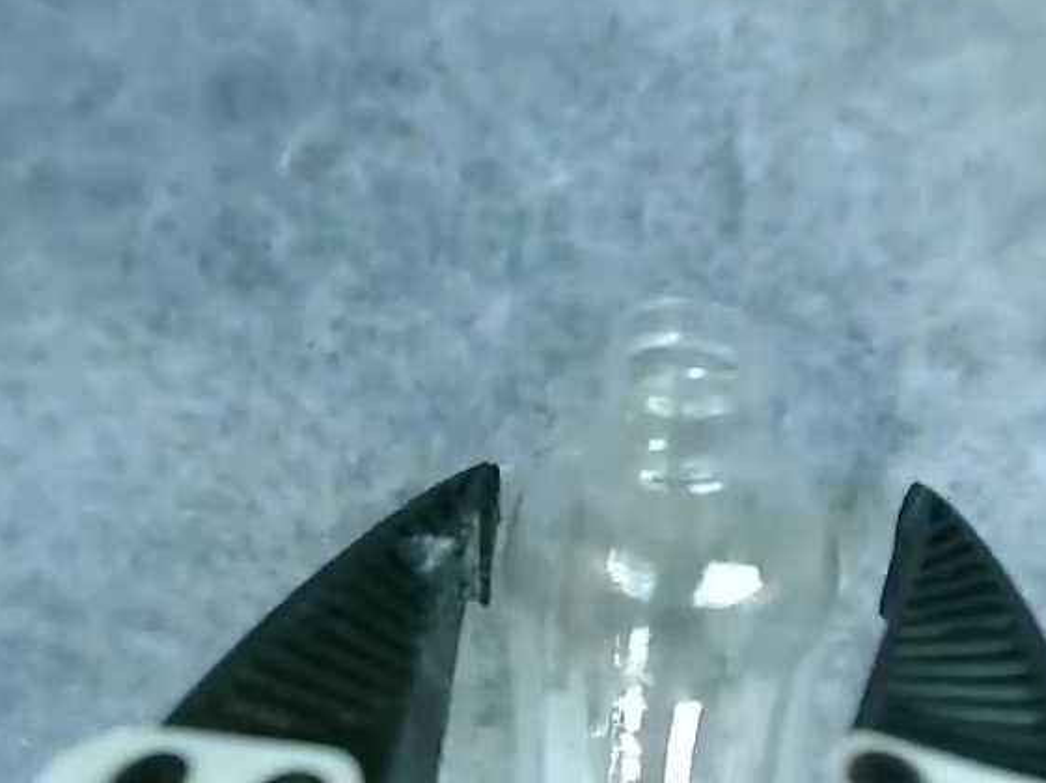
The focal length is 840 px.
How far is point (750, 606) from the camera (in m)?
0.127
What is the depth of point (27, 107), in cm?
10.7
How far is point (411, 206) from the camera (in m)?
0.109
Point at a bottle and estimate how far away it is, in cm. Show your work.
Position in the image: (668, 588)
Edges: (508, 540), (832, 540)
Apparent size = 832 - 508 = 324 px
Actual size ≈ 4.9 cm
Depth = focal length * actual size / apparent size = 840 * 4.9 / 324 = 12.7 cm
